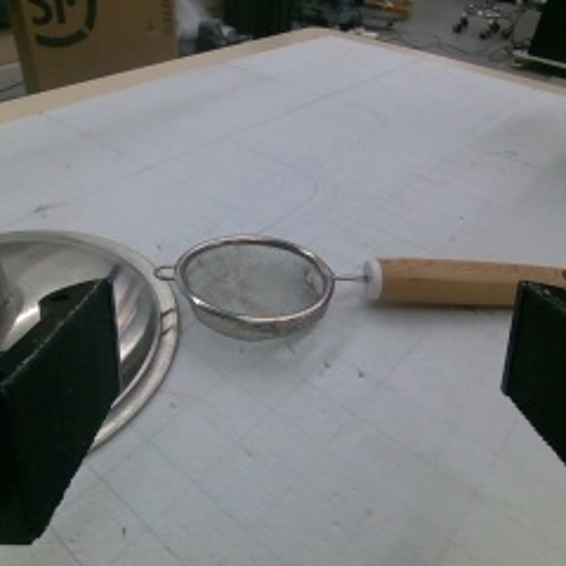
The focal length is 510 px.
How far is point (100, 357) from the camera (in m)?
0.087
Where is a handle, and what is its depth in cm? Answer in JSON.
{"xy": [430, 281], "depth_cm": 23.2}
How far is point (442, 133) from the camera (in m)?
0.409
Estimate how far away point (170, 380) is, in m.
0.199
